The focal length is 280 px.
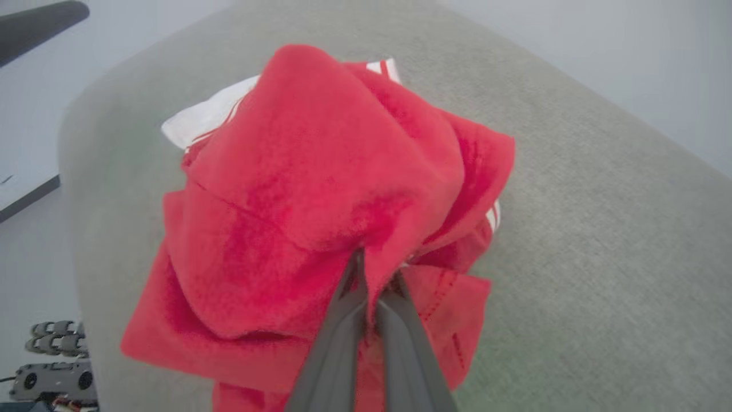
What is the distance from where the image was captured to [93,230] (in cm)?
24.0

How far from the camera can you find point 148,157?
10.11 inches

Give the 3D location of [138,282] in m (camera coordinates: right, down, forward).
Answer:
(-0.171, 0.058, 0.208)

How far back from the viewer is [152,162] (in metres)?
0.25

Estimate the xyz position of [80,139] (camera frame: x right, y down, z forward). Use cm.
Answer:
(-31.2, -7.3, 29.5)

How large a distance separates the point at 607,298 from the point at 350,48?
30.1cm

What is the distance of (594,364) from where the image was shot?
5.60 inches

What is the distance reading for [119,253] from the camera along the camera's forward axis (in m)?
0.22

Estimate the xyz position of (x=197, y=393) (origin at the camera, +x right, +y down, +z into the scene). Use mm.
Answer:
(-102, 115, 168)

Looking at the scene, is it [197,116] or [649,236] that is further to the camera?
[197,116]

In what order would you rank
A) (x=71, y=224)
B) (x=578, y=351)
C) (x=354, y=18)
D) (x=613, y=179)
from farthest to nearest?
(x=354, y=18), (x=71, y=224), (x=613, y=179), (x=578, y=351)

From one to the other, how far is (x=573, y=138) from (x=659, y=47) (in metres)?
0.20

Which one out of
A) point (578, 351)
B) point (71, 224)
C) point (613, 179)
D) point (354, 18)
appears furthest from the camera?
point (354, 18)

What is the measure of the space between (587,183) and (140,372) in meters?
0.33

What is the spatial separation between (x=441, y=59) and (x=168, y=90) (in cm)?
29.0

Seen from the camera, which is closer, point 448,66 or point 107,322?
point 107,322

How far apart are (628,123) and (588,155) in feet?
0.21

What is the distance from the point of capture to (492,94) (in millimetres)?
248

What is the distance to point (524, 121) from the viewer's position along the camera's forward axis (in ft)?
0.75

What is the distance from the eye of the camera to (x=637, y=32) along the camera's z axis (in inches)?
11.33

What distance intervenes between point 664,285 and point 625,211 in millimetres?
51

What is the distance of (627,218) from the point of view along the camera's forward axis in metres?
0.18
